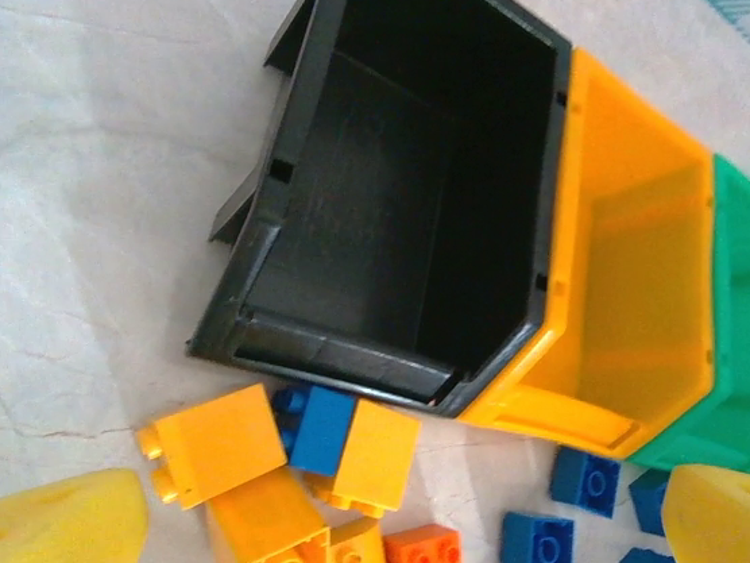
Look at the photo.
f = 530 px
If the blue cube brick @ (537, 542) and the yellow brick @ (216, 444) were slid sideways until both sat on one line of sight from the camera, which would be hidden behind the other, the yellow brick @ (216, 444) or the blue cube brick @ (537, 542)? the blue cube brick
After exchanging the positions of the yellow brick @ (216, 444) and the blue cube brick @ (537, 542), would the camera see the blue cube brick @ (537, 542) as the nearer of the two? yes
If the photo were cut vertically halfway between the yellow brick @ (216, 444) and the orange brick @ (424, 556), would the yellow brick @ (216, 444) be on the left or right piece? left
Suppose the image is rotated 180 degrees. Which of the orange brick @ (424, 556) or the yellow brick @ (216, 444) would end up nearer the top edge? the orange brick
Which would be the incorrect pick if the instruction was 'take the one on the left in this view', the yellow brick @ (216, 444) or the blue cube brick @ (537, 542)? the blue cube brick
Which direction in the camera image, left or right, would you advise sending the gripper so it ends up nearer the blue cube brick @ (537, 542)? right
